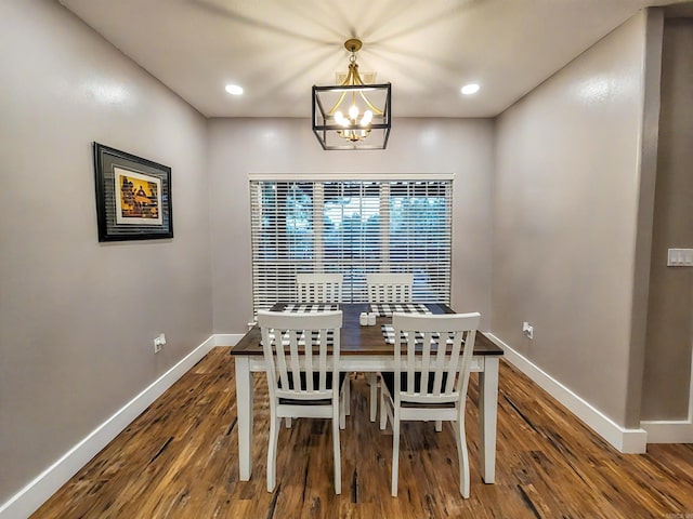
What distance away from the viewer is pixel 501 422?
8.37 feet

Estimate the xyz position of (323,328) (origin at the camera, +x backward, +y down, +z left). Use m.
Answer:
(-1.69, 0.35, 0.12)

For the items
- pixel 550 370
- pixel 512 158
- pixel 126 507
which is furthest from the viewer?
pixel 512 158

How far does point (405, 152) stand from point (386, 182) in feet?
1.35

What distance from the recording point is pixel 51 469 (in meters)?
1.84

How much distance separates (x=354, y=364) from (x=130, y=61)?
2.83 m

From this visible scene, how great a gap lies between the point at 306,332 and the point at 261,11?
1.93m

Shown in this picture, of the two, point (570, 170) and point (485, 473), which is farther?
point (570, 170)

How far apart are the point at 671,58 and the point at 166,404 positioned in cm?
443

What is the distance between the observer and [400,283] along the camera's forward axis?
3324 millimetres

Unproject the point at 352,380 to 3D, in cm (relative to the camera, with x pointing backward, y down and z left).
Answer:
(-330, 120, -6)

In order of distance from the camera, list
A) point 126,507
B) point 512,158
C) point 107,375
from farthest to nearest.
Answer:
point 512,158 > point 107,375 > point 126,507

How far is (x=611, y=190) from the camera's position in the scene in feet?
7.49

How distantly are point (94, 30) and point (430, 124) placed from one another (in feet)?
10.5

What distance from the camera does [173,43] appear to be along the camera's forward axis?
2.37m

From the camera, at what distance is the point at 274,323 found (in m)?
1.69

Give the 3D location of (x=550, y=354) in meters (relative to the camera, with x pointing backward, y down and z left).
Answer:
(-2.95, 0.84, -1.81)

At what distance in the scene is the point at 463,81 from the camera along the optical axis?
298cm

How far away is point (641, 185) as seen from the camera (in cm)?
207

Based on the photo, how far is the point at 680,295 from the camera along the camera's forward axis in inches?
85.9

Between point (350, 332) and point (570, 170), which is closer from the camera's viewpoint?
point (350, 332)

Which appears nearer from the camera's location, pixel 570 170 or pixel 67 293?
pixel 67 293

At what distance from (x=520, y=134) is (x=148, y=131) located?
11.5 feet
